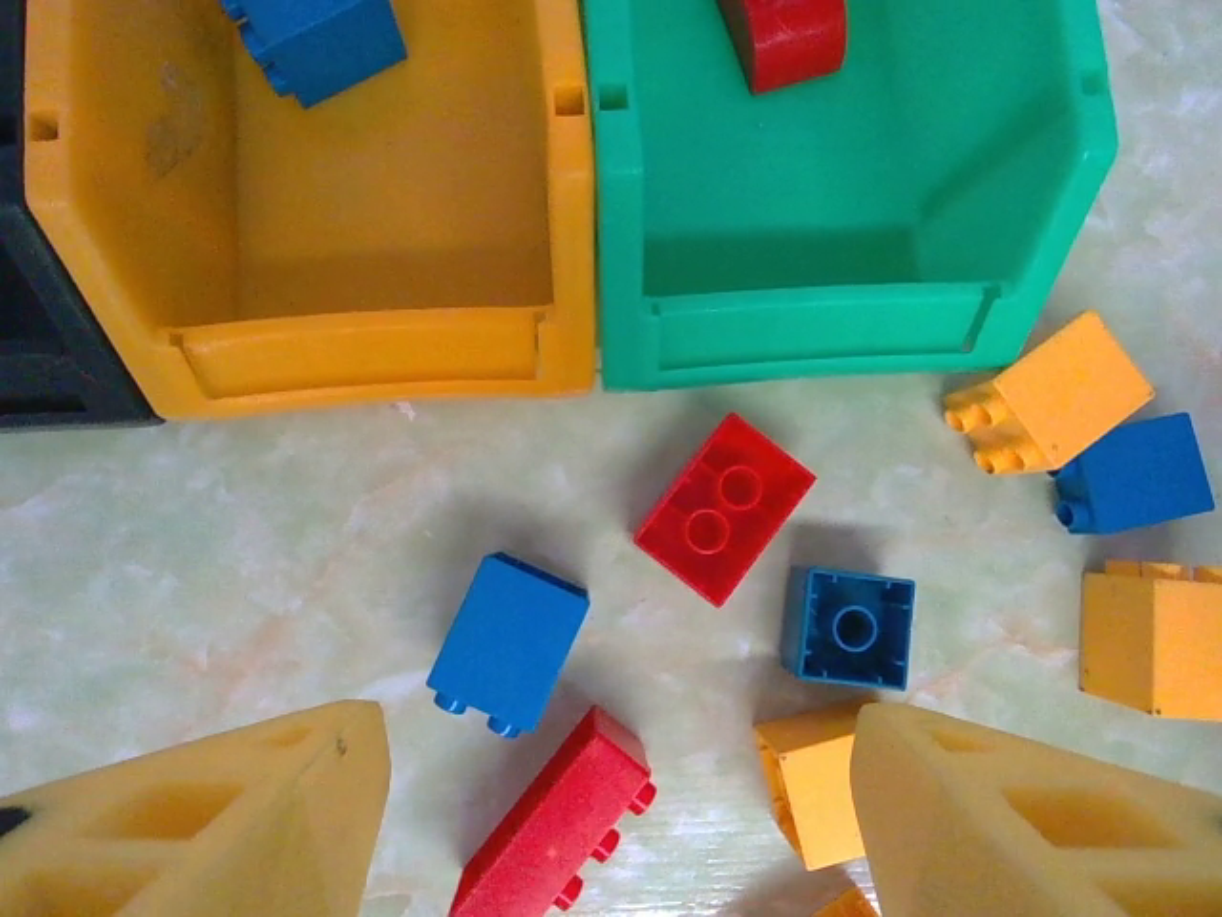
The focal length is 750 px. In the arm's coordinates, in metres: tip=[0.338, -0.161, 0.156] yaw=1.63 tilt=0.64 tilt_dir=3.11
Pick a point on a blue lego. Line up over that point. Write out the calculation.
Blue lego: at (506, 642)
Going straight down, the gripper lands at: (593, 611)
Gap right in the image ≈ -0.024 m
Gap up in the image ≈ -0.007 m
Image right, in the arm's axes = (cos(yaw), sin(yaw)) = (cos(1.63), sin(1.63)) = (-0.059, 0.998)
Image up, in the arm's axes = (-sin(yaw), cos(yaw)) = (-0.998, -0.059)
Move = gap right * image right + gap up * image up = -0.024 * (-0.059, 0.998) + (-0.007) * (-0.998, -0.059) = (0.008, -0.024) m
New position = tip + move = (0.338, -0.161) + (0.008, -0.024) = (0.346, -0.185) m
Distance to move = sqrt(0.008^2 + (-0.024)^2) = 0.025 m
Lined up before moving (within 0.02 m)? 0.025 >= 0.02, so no
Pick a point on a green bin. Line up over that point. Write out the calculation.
Green bin: at (821, 325)
Going straight down, the gripper lands at: (593, 611)
Gap right in the image ≈ 0.060 m
Gap up in the image ≈ 0.080 m
Image right, in the arm's axes = (cos(yaw), sin(yaw)) = (cos(1.63), sin(1.63)) = (-0.059, 0.998)
Image up, in the arm's axes = (-sin(yaw), cos(yaw)) = (-0.998, -0.059)
Move = gap right * image right + gap up * image up = 0.060 * (-0.059, 0.998) + 0.080 * (-0.998, -0.059) = (-0.083, 0.055) m
New position = tip + move = (0.338, -0.161) + (-0.083, 0.055) = (0.255, -0.106) m
Distance to move = sqrt((-0.083)^2 + 0.055^2) = 0.100 m
Lined up before moving (within 0.02 m)? 0.100 >= 0.02, so no
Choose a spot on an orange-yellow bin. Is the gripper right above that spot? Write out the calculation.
Orange-yellow bin: at (371, 352)
Going straight down, the gripper lands at: (593, 611)
Gap right in the image ≈ -0.061 m
Gap up in the image ≈ 0.070 m
Image right, in the arm's axes = (cos(yaw), sin(yaw)) = (cos(1.63), sin(1.63)) = (-0.059, 0.998)
Image up, in the arm's axes = (-sin(yaw), cos(yaw)) = (-0.998, -0.059)
Move = gap right * image right + gap up * image up = -0.061 * (-0.059, 0.998) + 0.070 * (-0.998, -0.059) = (-0.066, -0.065) m
New position = tip + move = (0.338, -0.161) + (-0.066, -0.065) = (0.272, -0.226) m
Distance to move = sqrt((-0.066)^2 + (-0.065)^2) = 0.093 m
Lined up (within 0.02 m)? 0.093 >= 0.02, so no
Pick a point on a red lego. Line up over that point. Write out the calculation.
Red lego: at (564, 828)
Going straight down, the gripper lands at: (593, 611)
Gap right in the image ≈ -0.008 m
Gap up in the image ≈ -0.056 m
Image right, in the arm's axes = (cos(yaw), sin(yaw)) = (cos(1.63), sin(1.63)) = (-0.059, 0.998)
Image up, in the arm's axes = (-sin(yaw), cos(yaw)) = (-0.998, -0.059)
Move = gap right * image right + gap up * image up = -0.008 * (-0.059, 0.998) + (-0.056) * (-0.998, -0.059) = (0.056, -0.005) m
New position = tip + move = (0.338, -0.161) + (0.056, -0.005) = (0.394, -0.166) m
Distance to move = sqrt(0.056^2 + (-0.005)^2) = 0.056 m
Lined up before moving (within 0.02 m)? 0.056 >= 0.02, so no
